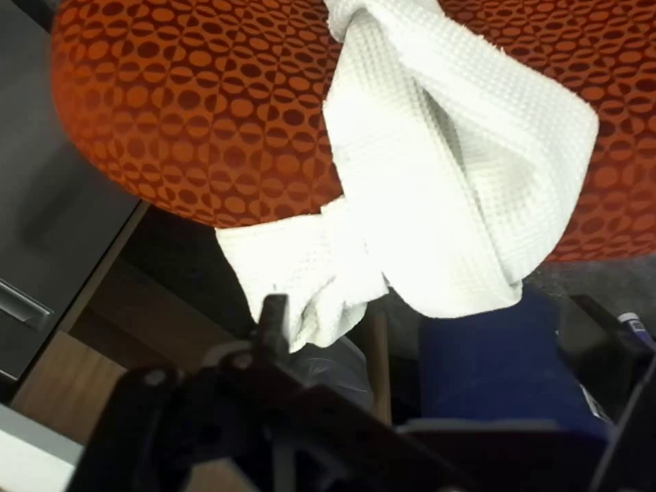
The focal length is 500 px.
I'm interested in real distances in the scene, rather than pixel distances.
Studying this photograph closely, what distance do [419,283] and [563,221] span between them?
0.08 meters

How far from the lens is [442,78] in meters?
0.26

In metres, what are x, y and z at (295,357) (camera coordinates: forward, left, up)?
(1.376, 0.089, -0.305)

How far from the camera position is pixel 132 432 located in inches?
3.59

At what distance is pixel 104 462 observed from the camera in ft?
0.28

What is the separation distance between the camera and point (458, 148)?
10.72 inches

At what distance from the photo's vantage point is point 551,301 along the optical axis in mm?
1466

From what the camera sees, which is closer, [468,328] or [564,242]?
[564,242]

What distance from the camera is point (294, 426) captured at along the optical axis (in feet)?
0.29

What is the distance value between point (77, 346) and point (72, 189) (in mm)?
292

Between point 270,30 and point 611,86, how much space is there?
217 mm

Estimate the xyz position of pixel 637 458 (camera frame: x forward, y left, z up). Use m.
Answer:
(0.077, -0.047, -0.032)

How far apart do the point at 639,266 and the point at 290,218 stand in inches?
57.67

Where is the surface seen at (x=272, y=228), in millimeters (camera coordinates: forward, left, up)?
(300, 33, 10)

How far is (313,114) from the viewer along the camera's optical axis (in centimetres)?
29.3

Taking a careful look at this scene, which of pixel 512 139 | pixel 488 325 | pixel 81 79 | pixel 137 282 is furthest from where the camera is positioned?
pixel 137 282

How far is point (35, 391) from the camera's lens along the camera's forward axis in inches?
25.36

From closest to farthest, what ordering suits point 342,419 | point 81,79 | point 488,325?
point 342,419, point 81,79, point 488,325

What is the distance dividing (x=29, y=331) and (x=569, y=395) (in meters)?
1.01

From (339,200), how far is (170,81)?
118 mm

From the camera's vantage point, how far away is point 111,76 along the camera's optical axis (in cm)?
28.7
